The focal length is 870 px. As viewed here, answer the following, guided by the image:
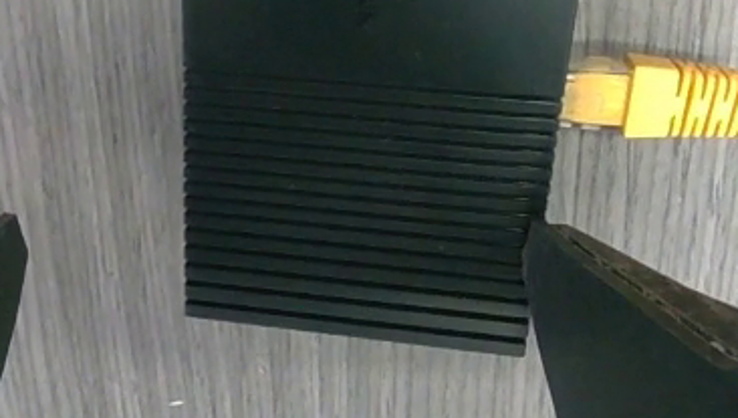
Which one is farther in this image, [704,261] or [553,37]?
[704,261]

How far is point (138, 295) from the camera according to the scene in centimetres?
20.1

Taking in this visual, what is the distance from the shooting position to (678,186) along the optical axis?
0.179m

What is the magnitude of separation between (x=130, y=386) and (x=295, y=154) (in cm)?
9.2

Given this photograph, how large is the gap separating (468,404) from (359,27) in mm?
101

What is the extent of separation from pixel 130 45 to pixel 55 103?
0.074ft

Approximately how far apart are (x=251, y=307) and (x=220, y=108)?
40 millimetres

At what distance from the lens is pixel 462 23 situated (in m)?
0.141

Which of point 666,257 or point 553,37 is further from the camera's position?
point 666,257

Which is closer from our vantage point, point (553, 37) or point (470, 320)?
point (553, 37)

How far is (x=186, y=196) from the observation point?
0.159 metres

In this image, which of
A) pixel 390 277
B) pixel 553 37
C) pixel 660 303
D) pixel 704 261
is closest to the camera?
pixel 660 303

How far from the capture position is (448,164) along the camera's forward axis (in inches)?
5.96

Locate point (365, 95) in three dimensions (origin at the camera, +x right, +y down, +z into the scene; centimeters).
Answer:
(-0.1, -1.9, 14.7)

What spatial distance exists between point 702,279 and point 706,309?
8.9cm

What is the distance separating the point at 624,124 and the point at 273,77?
6.2cm

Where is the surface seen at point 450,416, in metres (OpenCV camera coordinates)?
(0.018, 0.047, 0.208)

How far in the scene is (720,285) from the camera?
0.617 feet

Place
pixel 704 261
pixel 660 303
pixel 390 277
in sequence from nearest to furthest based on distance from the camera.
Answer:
pixel 660 303 → pixel 390 277 → pixel 704 261

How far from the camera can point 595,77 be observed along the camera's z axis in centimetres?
15.2

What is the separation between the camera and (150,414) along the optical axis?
21.6 cm

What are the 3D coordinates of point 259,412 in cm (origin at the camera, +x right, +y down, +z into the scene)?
(-2.7, 4.9, 21.3)

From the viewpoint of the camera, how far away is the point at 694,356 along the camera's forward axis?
0.094 metres
